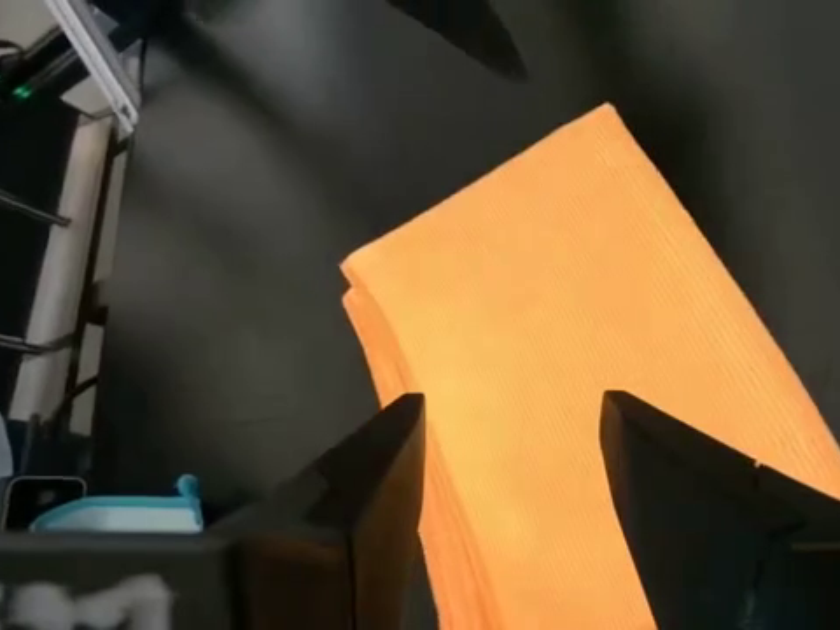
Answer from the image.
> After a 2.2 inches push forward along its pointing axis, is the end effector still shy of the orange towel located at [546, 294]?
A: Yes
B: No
A
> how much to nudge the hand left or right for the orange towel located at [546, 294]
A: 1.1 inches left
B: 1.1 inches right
B
